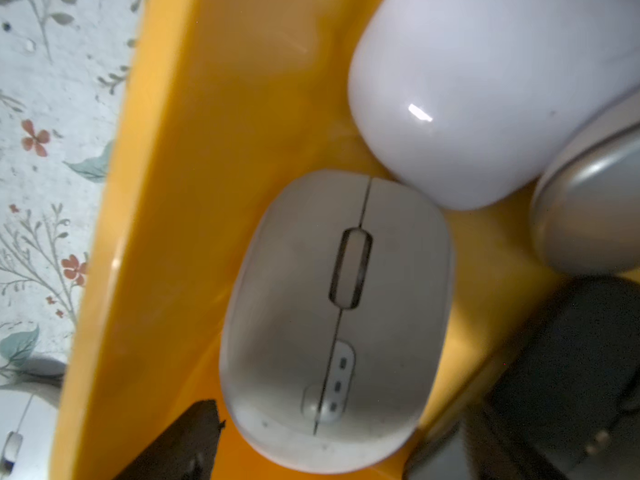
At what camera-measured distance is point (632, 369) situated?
8.4 cm

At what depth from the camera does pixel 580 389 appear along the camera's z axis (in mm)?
86

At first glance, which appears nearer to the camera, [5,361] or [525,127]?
[525,127]

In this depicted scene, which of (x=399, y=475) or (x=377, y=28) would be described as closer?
(x=377, y=28)

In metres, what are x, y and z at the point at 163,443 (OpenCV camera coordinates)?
(-0.037, 0.045, 0.076)

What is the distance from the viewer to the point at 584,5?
0.186 ft

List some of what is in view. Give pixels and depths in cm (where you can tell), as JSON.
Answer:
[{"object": "pale grey mouse", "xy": [334, 325]}, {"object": "mustard-yellow storage box", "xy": [184, 200]}, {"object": "white mouse", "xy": [511, 78], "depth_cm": 6.4}]

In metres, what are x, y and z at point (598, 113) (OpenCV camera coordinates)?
(0.062, -0.026, 0.064)

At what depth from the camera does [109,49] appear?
11.7 centimetres

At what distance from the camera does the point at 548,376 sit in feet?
0.289

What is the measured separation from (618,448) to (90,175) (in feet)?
0.682

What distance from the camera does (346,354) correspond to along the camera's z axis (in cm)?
7.7

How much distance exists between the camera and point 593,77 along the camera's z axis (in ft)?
0.200

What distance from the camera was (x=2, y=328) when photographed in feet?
0.563

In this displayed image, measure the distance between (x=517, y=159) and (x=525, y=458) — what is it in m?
0.065

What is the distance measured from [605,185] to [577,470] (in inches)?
3.21

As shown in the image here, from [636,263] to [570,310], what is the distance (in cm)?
2.0

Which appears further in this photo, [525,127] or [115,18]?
[115,18]
